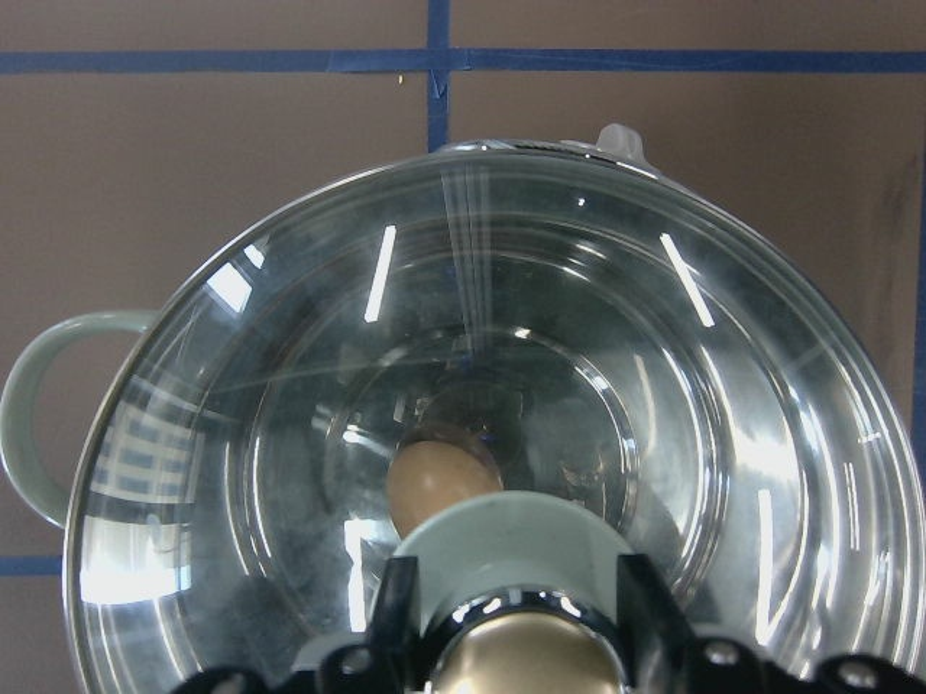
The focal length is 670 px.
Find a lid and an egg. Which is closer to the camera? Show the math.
Lid: at (316, 333), depth ≈ 23.7 cm
Egg: at (431, 476), depth ≈ 27.3 cm
Depths: 23.7 < 27.3
Closer to the camera: lid
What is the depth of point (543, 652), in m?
0.129
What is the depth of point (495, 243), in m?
0.228
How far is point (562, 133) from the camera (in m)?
0.317
